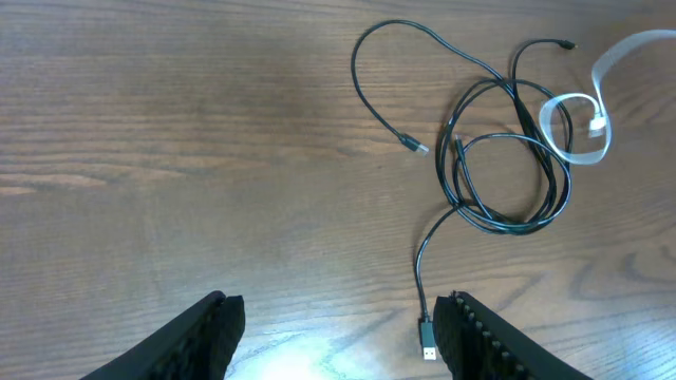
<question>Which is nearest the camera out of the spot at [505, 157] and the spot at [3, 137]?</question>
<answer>spot at [3, 137]</answer>
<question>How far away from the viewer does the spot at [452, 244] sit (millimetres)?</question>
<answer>413</answer>
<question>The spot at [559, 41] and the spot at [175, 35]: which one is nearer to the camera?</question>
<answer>spot at [175, 35]</answer>
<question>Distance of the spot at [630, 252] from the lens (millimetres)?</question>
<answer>471</answer>
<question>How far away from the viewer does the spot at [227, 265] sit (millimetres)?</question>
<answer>351</answer>
